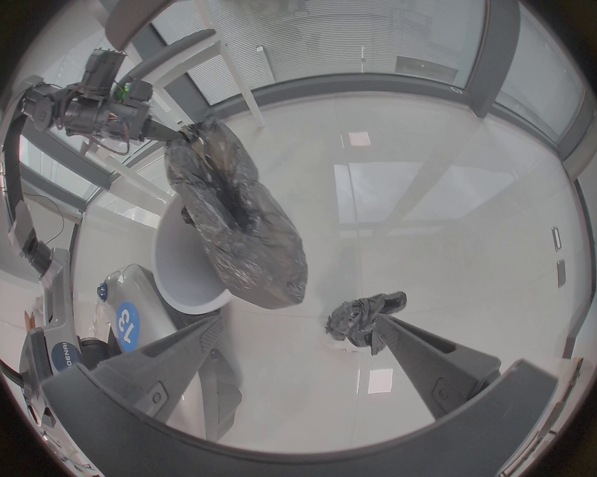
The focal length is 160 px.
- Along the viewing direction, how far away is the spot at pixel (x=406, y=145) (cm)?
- approx. 41.1 cm
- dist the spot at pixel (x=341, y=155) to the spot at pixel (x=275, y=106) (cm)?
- approx. 47.8 cm
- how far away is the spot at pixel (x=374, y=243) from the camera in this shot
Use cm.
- approx. 38.1 cm
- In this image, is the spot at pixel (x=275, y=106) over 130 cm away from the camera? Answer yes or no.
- no
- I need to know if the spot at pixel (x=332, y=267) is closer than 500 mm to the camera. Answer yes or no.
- yes
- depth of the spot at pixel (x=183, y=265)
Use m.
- approx. 0.292 m
